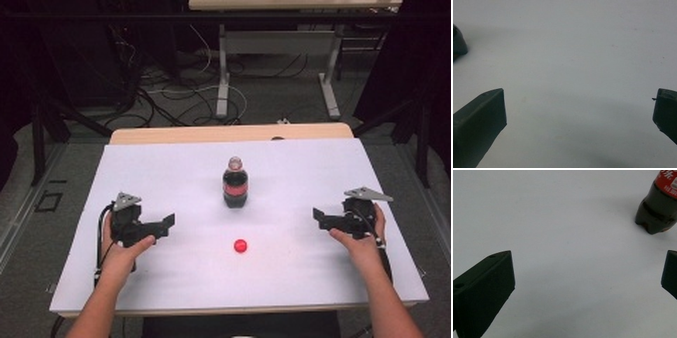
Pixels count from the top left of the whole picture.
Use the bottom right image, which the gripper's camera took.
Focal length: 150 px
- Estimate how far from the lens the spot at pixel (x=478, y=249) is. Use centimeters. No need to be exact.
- 18 centimeters
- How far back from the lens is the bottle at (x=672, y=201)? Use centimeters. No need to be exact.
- 19 centimeters
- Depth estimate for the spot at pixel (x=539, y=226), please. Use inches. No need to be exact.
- 8 inches
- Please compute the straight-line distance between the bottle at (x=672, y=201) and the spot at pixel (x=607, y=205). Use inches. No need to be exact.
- 4 inches
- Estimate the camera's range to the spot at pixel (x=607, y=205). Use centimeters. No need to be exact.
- 27 centimeters
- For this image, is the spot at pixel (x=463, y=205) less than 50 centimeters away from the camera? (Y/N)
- Y
